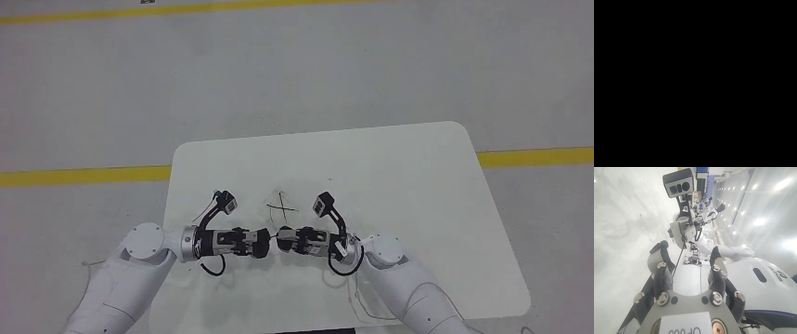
Prompt: Is pixel 659,293 more distant from the camera than 0.1 feet?
Response: Yep.

Prompt: How far from pixel 772,203 is pixel 728,242?
Response: 9.3 feet.

Prompt: Give the depth of pixel 739,247 relative to the camera.
Response: 1.6 feet.

